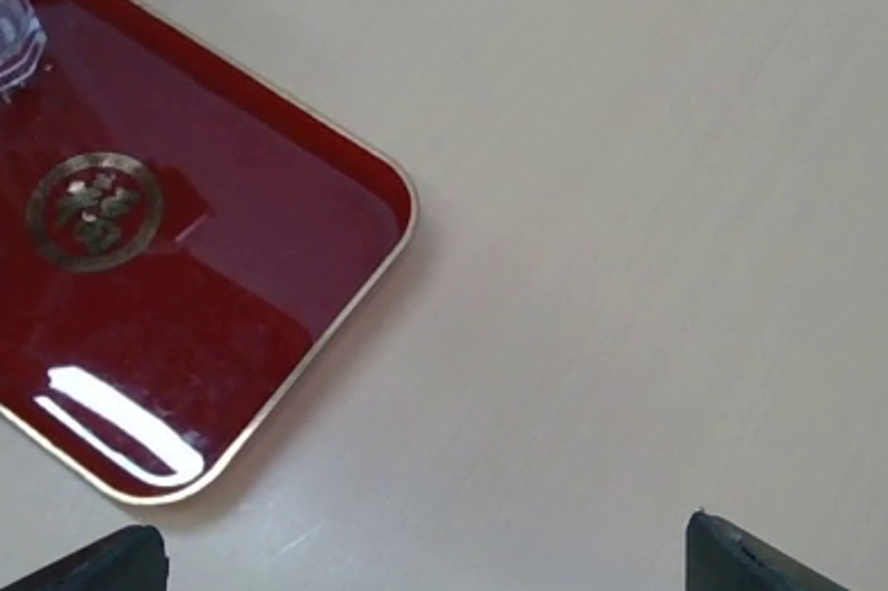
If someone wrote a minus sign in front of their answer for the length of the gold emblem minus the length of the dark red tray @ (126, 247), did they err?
No
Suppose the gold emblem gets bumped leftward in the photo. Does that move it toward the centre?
No
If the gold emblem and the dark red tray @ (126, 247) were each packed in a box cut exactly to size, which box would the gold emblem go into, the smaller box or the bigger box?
The smaller box
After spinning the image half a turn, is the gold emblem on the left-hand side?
No
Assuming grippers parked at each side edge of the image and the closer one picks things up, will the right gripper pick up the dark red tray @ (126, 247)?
No
